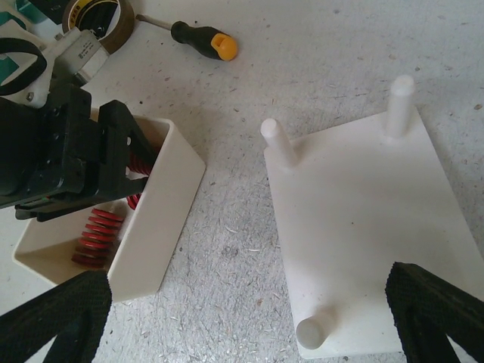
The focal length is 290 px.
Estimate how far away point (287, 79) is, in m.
0.28
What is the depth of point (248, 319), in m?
0.22
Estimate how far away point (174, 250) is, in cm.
26.6
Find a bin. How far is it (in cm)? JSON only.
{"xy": [155, 219], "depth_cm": 22.3}
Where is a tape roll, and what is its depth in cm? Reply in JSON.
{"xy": [99, 15], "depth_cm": 41.9}
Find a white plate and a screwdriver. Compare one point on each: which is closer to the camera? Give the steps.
White plate: pixel (363, 219), depth ≈ 20.4 cm
Screwdriver: pixel (193, 38), depth ≈ 32.2 cm
Depths: 20.4 < 32.2
Closer to the camera: white plate
